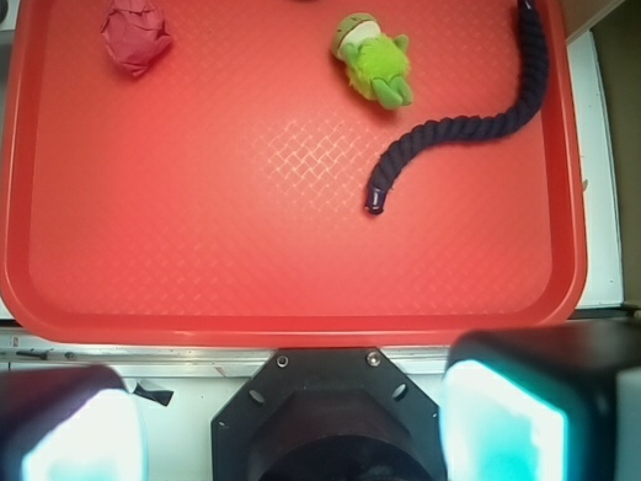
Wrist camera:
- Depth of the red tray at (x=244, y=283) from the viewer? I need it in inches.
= 11.4
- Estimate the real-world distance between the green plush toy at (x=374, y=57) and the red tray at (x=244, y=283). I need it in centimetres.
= 18.2
